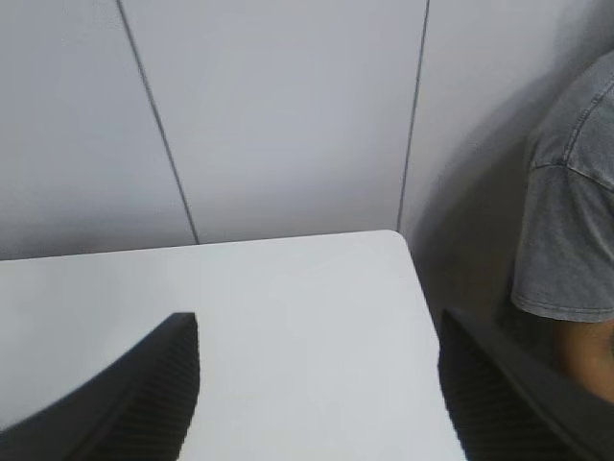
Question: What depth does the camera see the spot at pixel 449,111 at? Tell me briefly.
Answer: Approximately 68.3 cm.

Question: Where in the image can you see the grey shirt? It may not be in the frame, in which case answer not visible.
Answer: 566,221

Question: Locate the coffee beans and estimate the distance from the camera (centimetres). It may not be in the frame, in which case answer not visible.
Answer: not visible

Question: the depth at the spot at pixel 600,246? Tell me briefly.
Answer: It's 58.2 cm away.

